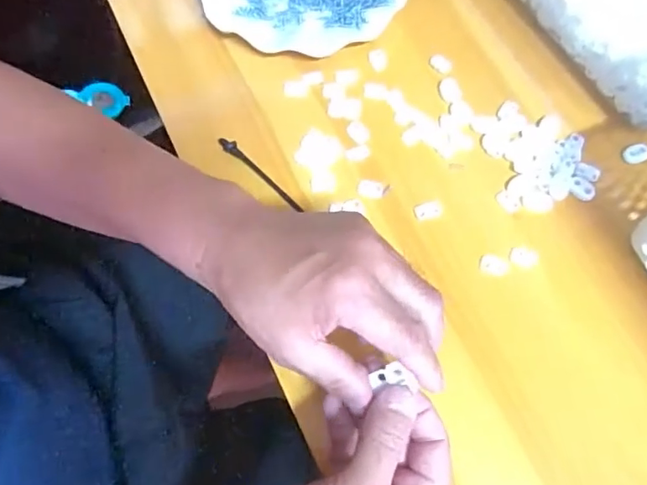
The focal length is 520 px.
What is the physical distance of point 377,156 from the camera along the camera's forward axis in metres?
0.415

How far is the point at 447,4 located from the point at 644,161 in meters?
0.245

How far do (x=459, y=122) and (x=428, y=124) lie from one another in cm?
2.6

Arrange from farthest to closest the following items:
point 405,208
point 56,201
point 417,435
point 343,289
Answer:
1. point 405,208
2. point 56,201
3. point 417,435
4. point 343,289

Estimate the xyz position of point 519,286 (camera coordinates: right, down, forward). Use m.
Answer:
(0.142, 0.032, 0.369)

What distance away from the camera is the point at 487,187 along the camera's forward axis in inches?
15.83

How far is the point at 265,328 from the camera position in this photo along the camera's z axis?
0.272 meters

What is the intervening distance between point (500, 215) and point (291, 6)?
0.265m

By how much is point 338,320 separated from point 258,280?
0.044 m

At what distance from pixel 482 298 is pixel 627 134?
0.651ft

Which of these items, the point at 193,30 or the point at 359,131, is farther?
the point at 193,30

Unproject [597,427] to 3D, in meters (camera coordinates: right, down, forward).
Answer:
(0.182, 0.123, 0.334)

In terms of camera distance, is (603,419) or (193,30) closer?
(603,419)

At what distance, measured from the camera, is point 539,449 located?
0.340 meters

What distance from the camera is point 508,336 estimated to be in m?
0.359

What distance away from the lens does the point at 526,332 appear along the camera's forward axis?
14.09 inches

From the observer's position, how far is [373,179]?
1.340 ft

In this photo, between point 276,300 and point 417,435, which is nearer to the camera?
point 276,300

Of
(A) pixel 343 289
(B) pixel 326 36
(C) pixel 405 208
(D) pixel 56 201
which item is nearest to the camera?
(A) pixel 343 289

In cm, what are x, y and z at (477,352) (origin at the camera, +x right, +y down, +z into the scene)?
(10.9, 7.8, 36.2)

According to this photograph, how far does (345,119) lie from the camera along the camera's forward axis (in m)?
0.429

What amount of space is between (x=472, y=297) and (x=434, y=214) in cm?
6.9

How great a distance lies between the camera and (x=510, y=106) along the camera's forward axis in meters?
0.429
